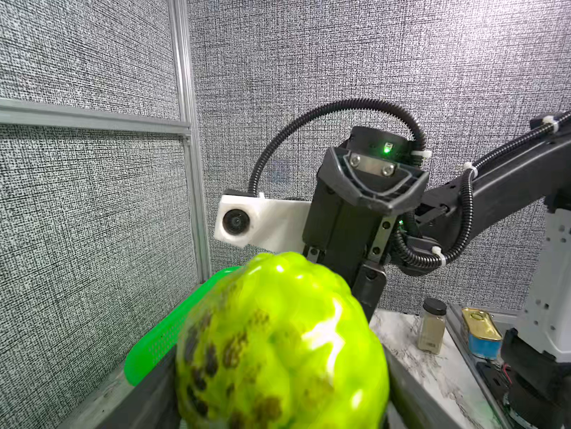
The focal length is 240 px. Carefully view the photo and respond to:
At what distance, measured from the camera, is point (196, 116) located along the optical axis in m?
0.70

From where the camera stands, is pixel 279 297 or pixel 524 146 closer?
pixel 279 297

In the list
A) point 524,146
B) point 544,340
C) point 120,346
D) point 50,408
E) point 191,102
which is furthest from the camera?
point 191,102

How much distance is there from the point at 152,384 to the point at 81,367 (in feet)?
1.84

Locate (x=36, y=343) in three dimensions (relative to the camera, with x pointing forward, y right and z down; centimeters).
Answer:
(36.2, -40.3, 19.4)

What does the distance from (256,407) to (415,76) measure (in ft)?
2.29

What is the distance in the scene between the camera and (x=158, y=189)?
0.62 metres

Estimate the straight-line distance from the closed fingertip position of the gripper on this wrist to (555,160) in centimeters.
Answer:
33.6

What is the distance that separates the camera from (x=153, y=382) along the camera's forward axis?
6.1 cm

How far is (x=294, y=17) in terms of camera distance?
0.60 meters

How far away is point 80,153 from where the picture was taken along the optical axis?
1.362 feet

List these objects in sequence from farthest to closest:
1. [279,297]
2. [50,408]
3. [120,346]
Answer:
[120,346] > [50,408] > [279,297]

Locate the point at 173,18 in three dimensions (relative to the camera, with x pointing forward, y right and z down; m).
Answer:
(0.614, -0.291, -0.475)

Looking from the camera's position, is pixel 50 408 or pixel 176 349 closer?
pixel 176 349

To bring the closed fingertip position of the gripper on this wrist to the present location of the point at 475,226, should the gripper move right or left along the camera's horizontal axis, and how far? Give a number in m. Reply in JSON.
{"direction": "right", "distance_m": 0.199}

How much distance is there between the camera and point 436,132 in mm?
597

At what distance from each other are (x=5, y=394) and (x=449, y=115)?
0.95 meters

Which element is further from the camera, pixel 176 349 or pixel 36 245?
pixel 36 245

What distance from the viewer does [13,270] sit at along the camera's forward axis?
13.00 inches

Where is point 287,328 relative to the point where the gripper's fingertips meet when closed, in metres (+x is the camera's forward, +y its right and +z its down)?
(-0.036, 0.005, -0.026)

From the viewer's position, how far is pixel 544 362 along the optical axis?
34.8 cm

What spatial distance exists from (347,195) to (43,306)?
516mm

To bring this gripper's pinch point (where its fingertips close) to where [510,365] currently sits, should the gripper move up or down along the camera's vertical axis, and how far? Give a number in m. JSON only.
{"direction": "down", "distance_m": 0.166}

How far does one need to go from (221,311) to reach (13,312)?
1.592ft

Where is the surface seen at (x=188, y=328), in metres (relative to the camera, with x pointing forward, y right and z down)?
(0.067, -0.028, 0.031)

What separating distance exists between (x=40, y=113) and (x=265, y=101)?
0.47 m

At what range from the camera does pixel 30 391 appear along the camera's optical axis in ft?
1.16
